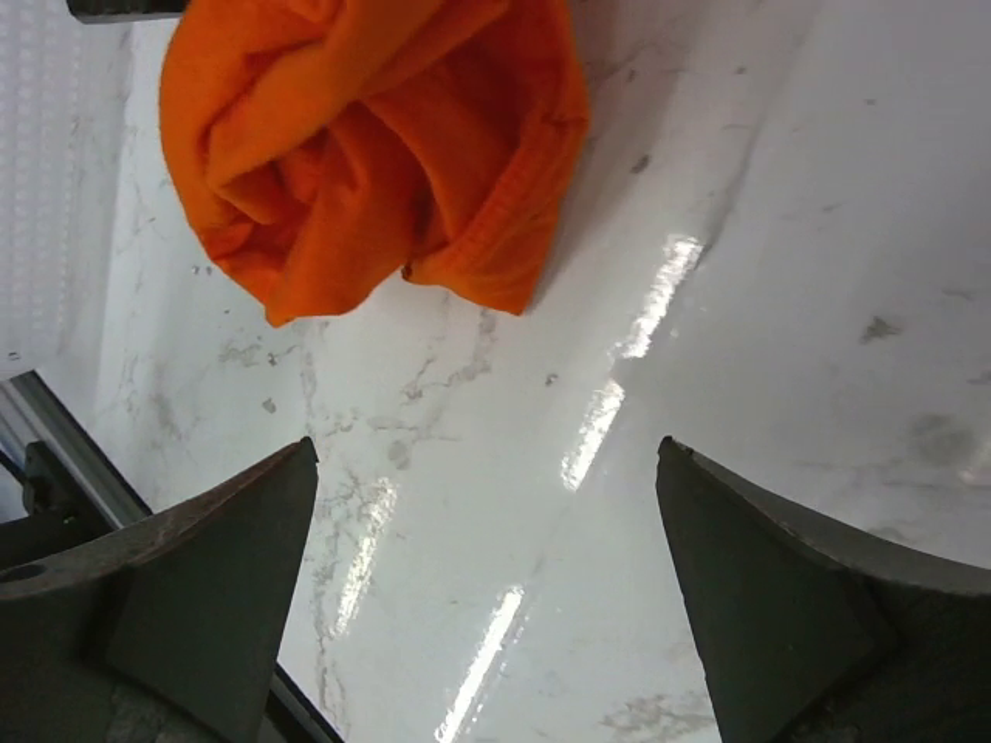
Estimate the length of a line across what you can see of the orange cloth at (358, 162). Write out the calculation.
Physical size ≈ 11.6 cm
Edges: (168, 162), (575, 162)
Size in the image = 575 - 168 = 407 px
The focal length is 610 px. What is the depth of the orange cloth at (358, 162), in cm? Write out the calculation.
Depth = focal length · physical size / size in the image = 610 · 11.6 / 407 = 17.4 cm
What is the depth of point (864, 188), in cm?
15.9
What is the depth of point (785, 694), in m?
0.09
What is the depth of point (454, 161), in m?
0.16
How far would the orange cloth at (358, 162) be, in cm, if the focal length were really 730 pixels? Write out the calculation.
Depth = focal length · physical size / size in the image = 730 · 11.6 / 407 = 20.8 cm
